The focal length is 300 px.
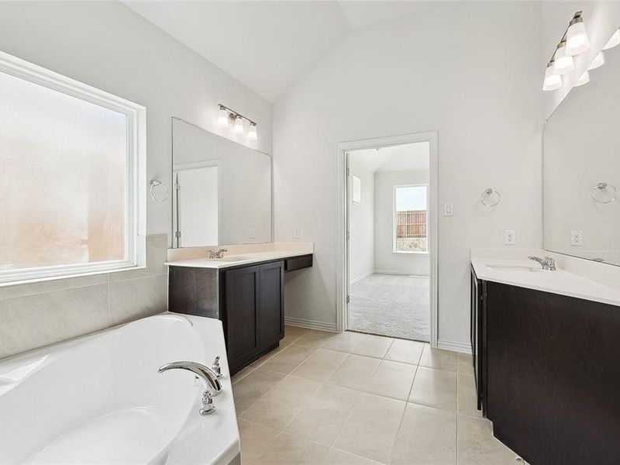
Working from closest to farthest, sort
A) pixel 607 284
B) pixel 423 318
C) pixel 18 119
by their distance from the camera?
pixel 607 284 → pixel 18 119 → pixel 423 318

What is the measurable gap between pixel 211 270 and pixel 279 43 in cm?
228

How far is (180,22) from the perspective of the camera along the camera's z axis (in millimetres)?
2294

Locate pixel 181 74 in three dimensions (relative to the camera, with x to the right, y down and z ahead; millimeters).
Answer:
(-1046, -1299, 2457)

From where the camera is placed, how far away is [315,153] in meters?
3.31

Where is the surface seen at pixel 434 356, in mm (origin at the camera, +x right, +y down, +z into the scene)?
(1097, 1086, 2562)

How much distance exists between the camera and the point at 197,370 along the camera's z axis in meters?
0.96

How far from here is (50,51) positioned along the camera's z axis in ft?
5.51

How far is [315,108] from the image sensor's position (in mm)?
3316

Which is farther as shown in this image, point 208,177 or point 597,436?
point 208,177

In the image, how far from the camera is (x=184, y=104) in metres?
2.48

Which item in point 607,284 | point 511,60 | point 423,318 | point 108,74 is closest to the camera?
point 607,284

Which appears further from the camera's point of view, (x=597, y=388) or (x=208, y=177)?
(x=208, y=177)

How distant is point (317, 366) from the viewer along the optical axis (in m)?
2.39

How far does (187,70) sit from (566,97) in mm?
2793

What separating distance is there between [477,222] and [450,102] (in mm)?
1126

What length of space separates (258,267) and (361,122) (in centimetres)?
185

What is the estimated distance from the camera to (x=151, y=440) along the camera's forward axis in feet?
4.50

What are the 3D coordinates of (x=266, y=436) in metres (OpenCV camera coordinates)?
(-0.23, 1.10, 1.60)

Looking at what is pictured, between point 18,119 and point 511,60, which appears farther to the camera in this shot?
point 511,60

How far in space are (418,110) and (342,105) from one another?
82 centimetres

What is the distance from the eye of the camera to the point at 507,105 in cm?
247

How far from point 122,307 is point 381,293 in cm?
397
